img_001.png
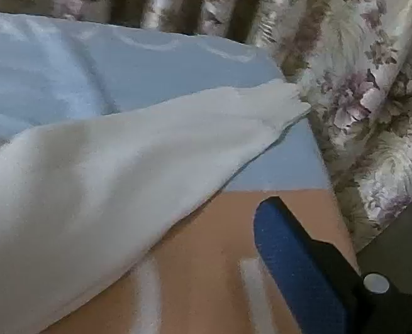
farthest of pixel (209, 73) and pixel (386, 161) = Pixel (386, 161).
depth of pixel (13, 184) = 23.7cm.
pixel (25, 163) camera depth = 24.6cm.
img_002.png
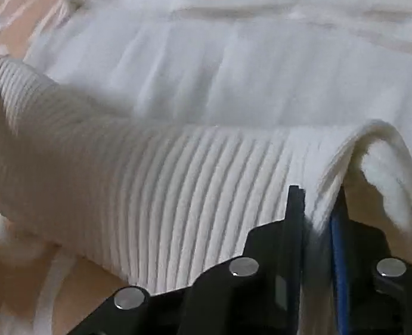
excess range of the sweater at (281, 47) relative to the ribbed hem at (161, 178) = 9.0cm.
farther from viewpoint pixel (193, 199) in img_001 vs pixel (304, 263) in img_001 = Pixel (193, 199) in img_001.
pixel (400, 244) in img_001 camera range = 85.6cm.
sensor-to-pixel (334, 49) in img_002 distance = 22.9cm.
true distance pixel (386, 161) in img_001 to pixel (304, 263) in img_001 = 76.5cm.
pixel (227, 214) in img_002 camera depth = 13.6cm.
